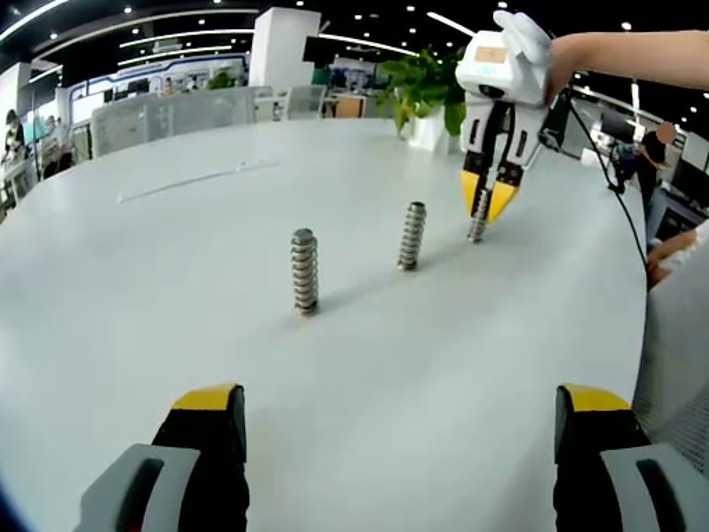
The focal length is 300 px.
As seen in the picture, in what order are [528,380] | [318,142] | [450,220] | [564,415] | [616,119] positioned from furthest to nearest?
[616,119]
[318,142]
[450,220]
[528,380]
[564,415]

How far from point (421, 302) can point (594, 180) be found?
1.153m

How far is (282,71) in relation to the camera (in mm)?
4343

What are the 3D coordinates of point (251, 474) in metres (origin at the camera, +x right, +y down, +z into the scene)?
(-0.052, 0.096, 0.106)

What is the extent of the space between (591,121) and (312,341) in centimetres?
679.9

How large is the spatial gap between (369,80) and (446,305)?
6.415 meters

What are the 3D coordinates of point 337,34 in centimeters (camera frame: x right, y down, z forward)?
(-52.8, -477.8, 473.2)

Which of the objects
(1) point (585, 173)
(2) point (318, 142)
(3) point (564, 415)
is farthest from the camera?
(1) point (585, 173)

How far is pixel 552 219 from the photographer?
393 millimetres

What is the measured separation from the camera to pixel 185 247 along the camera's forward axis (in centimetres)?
26.2

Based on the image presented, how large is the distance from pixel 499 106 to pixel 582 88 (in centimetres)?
673.6

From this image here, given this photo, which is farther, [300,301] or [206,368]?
[300,301]

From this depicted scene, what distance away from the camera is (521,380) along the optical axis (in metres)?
0.154

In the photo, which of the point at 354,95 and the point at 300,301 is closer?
the point at 300,301

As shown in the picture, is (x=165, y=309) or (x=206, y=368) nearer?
(x=206, y=368)

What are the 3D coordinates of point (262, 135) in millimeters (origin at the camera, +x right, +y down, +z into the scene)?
(-275, -371, 767)

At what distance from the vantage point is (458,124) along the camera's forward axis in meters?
0.585

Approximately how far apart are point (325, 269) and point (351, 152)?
44.5cm

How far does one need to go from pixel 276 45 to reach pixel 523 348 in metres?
5.737

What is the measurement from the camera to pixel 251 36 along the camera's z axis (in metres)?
4.638

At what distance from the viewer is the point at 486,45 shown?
0.537 ft

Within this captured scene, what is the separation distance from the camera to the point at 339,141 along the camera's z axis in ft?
2.354

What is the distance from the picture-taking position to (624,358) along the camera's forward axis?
0.156 meters
